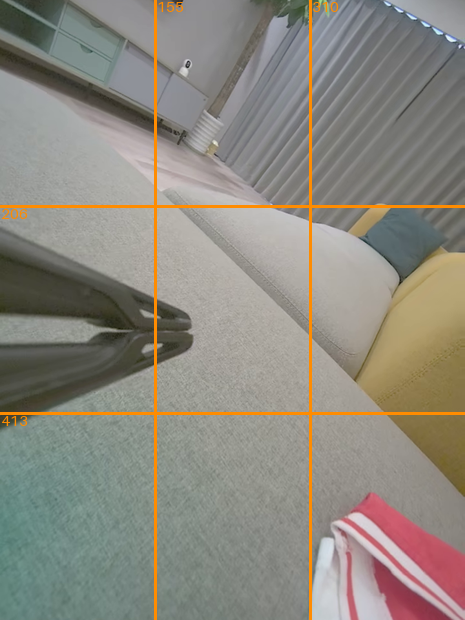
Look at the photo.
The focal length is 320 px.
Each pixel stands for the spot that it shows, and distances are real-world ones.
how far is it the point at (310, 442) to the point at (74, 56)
262 centimetres
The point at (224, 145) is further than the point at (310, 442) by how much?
382 centimetres
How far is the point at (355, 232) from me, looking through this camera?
269 centimetres
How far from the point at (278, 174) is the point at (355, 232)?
150 centimetres
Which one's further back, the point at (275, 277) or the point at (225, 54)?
The point at (225, 54)
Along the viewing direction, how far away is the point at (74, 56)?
195 centimetres
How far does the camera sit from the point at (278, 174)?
378 centimetres
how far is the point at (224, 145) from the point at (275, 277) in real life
397 centimetres
